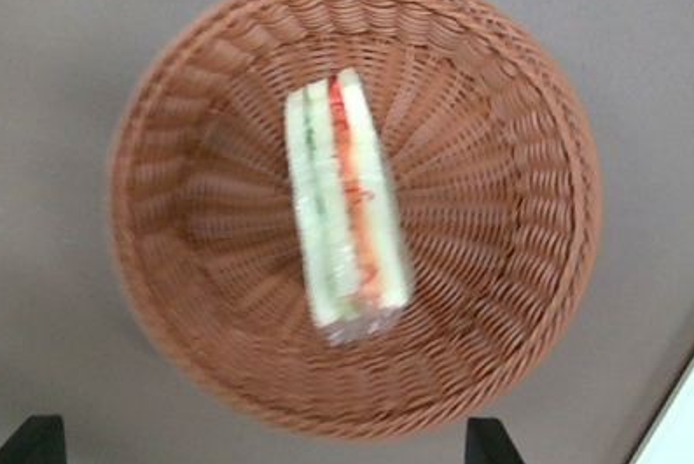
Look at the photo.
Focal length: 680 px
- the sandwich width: 2in.
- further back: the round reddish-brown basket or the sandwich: The round reddish-brown basket.
